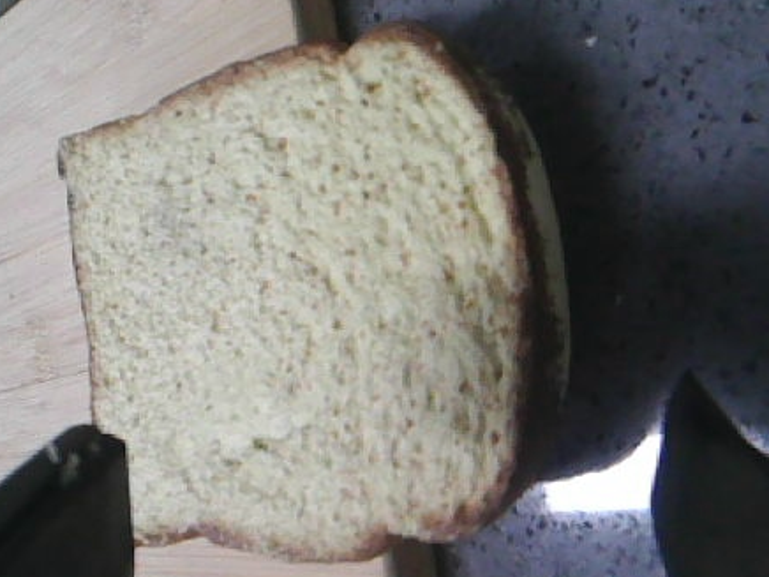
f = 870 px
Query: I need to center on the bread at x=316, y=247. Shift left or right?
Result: left
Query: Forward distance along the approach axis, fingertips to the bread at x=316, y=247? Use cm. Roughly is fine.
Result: 8
